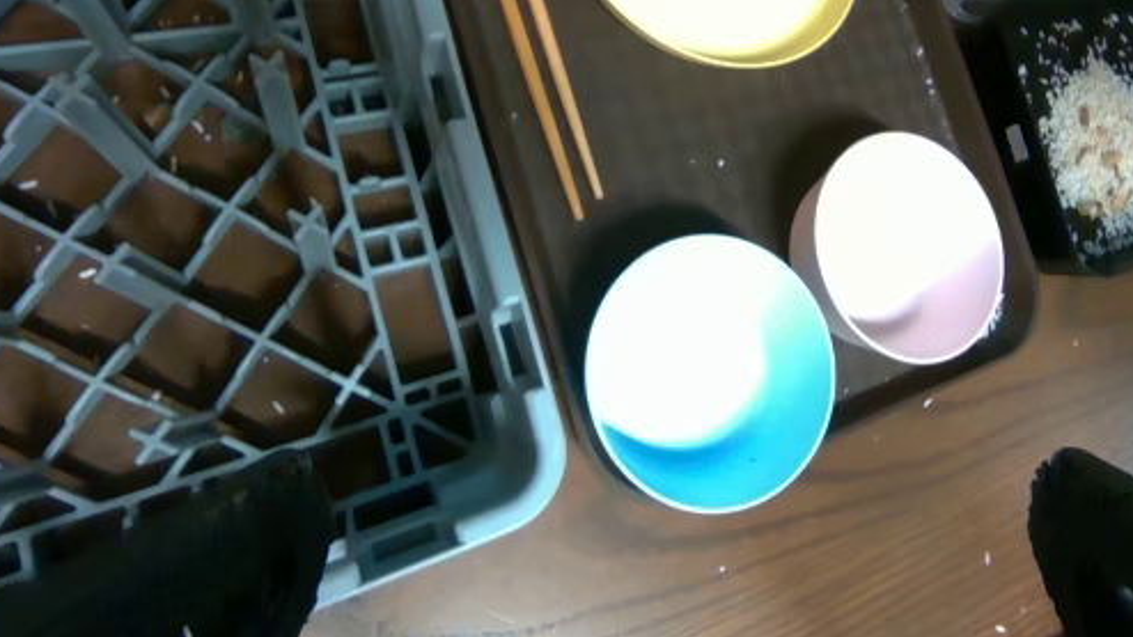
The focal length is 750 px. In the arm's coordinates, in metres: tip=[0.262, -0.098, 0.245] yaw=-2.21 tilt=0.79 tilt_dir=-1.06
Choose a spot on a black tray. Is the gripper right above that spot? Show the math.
Black tray: pixel (719, 138)
Going straight down, the gripper lands at: (445, 439)
Error right in the image: about 0.131 m
Error up in the image: about 0.156 m
Image right, in the arm's axes = (cos(yaw), sin(yaw)) = (cos(-2.21), sin(-2.21)) = (-0.597, -0.803)
Image up, in the arm's axes = (-sin(yaw), cos(yaw)) = (0.803, -0.597)
Move = error right * image right + error up * image up = 0.131 * (-0.597, -0.803) + 0.156 * (0.803, -0.597) = (0.047, -0.198) m
Target = tip + move = (0.262, -0.098) + (0.047, -0.198) = (0.309, -0.296) m
Distance to move = sqrt(0.047^2 + (-0.198)^2) = 0.204 m
Lined up (within 0.02 m)? 0.204 >= 0.02, so no
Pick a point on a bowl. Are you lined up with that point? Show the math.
Bowl: pixel (707, 356)
Going straight down, the gripper lands at: (445, 439)
Error right in the image: about 0.123 m
Error up in the image: about 0.040 m
Image right, in the arm's axes = (cos(yaw), sin(yaw)) = (cos(-2.21), sin(-2.21)) = (-0.597, -0.803)
Image up, in the arm's axes = (-sin(yaw), cos(yaw)) = (0.803, -0.597)
Move = error right * image right + error up * image up = 0.123 * (-0.597, -0.803) + 0.040 * (0.803, -0.597) = (-0.041, -0.123) m
Target = tip + move = (0.262, -0.098) + (-0.041, -0.123) = (0.221, -0.221) m
Distance to move = sqrt((-0.041)^2 + (-0.123)^2) = 0.130 m
Lined up (within 0.02 m)? 0.130 >= 0.02, so no
